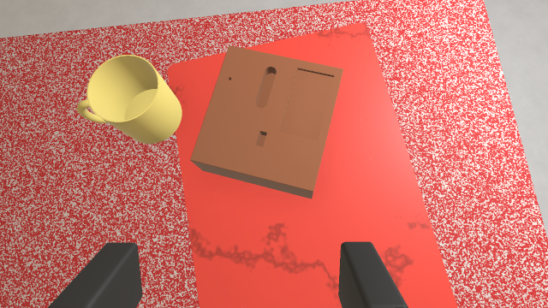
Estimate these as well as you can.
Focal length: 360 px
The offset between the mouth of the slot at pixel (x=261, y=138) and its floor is 1.5 centimeters.
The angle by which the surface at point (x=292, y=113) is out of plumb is 90°.
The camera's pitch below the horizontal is 74°.
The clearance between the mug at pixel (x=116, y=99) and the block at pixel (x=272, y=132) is 5.1 centimeters.
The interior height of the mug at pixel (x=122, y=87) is 8.7 centimeters.
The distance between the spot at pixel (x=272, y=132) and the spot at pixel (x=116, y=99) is 22.2 centimeters.
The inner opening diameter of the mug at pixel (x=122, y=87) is 8.3 centimeters.
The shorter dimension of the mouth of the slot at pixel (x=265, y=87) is 1.5 centimeters.
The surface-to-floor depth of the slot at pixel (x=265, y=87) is 1.7 centimeters.
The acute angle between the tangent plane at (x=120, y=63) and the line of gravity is 0°.
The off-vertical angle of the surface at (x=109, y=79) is 1°.
